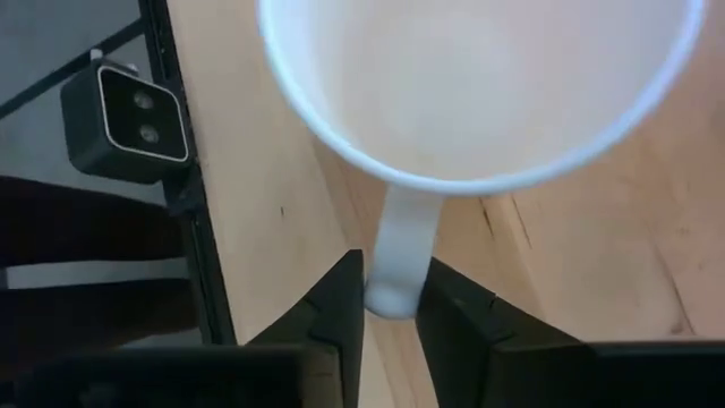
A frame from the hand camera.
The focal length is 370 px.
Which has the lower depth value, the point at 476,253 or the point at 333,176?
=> the point at 476,253
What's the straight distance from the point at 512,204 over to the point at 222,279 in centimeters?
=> 14.7 cm
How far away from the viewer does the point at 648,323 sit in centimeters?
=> 13.3 cm
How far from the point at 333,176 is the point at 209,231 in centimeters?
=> 7.7 cm
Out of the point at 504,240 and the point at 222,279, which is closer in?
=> the point at 504,240
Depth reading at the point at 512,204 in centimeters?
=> 15.3 cm
